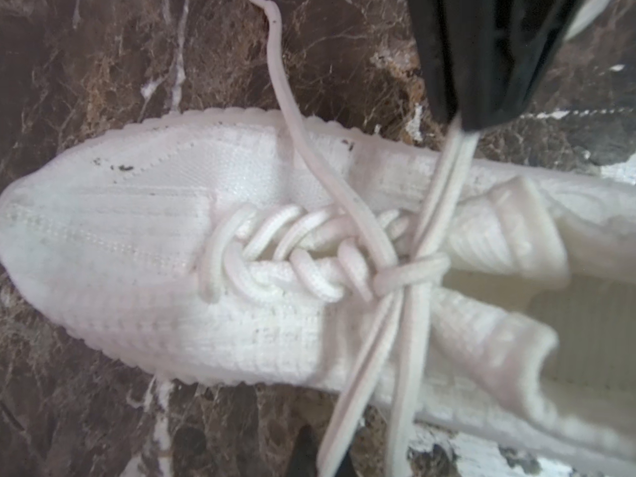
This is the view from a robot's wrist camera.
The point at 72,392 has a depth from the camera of 138 mm.
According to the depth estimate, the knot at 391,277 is 69 mm from the camera.
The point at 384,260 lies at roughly 72 mm from the camera.
